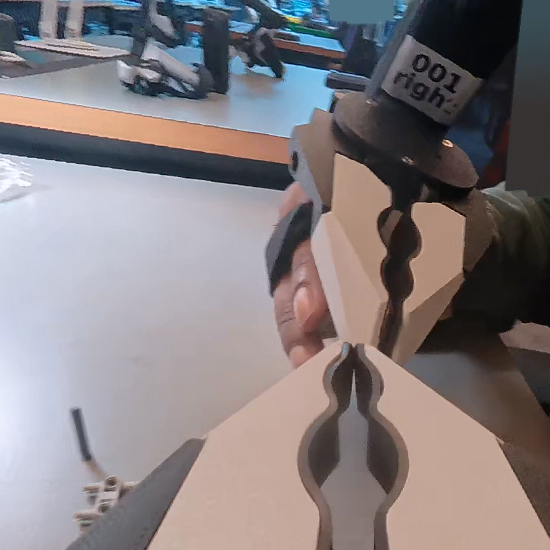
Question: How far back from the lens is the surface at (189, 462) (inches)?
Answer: roughly 3.5 inches

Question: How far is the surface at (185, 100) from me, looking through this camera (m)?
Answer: roughly 0.876 meters

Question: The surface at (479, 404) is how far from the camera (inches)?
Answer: roughly 12.7 inches

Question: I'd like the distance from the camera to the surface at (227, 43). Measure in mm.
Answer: roughly 966 millimeters

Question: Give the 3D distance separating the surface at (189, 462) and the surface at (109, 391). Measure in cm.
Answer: roughly 24.3 centimeters

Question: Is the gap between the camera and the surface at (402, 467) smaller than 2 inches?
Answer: no

